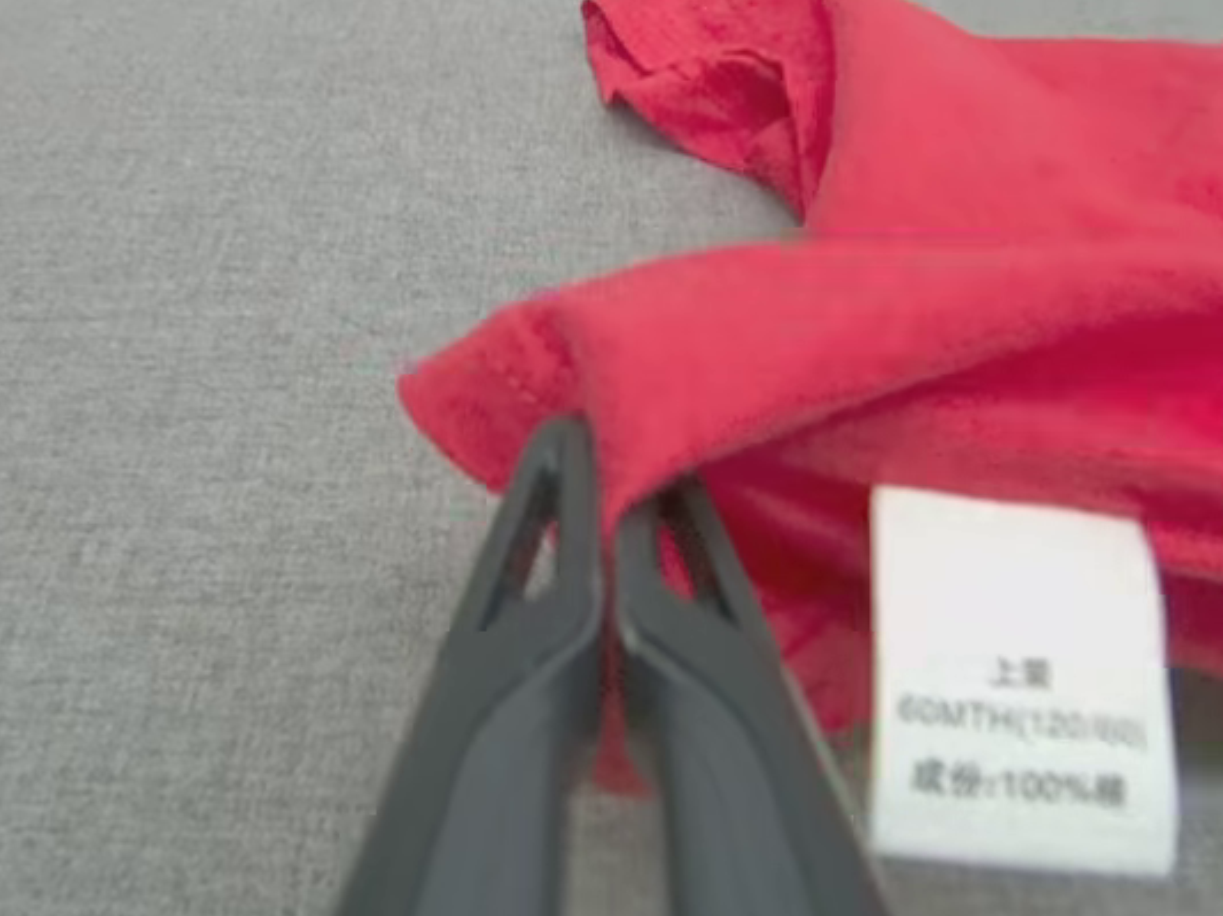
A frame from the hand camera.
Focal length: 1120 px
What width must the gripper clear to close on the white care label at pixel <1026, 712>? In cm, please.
Roughly 2.5 cm.
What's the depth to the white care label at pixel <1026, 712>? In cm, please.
Roughly 9.4 cm.
